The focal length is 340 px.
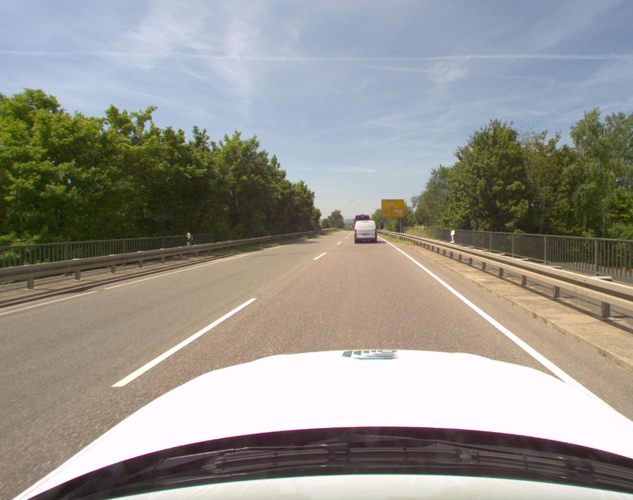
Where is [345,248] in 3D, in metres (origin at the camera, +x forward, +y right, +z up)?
(22.12, 1.98, 0.11)

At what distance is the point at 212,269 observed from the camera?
43.2ft

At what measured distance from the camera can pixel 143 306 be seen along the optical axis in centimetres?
731

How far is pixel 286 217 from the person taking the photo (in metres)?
47.3

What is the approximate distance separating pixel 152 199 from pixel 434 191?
2394 centimetres

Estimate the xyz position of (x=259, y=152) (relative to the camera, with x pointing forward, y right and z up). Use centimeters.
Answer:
(3089, -494, 876)

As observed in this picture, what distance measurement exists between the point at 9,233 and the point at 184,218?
27.8 ft

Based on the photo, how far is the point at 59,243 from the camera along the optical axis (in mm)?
13405

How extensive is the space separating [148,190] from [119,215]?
9.83ft

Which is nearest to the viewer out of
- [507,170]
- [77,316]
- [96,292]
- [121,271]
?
[77,316]

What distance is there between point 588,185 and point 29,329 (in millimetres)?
27840

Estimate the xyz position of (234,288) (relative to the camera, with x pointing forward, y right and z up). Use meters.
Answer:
(8.97, -1.98, -0.93)

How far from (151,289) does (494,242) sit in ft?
43.4

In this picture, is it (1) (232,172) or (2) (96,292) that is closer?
(2) (96,292)

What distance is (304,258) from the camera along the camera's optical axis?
636 inches

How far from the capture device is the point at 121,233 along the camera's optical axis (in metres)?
18.4

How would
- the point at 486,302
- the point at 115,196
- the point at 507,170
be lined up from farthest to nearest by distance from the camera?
1. the point at 507,170
2. the point at 115,196
3. the point at 486,302

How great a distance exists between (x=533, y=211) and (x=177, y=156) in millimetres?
22506

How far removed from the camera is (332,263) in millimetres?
13573

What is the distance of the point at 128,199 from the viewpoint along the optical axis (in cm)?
1868

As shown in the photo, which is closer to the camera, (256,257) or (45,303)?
(45,303)

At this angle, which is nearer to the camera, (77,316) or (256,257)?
(77,316)

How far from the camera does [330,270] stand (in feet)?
37.4
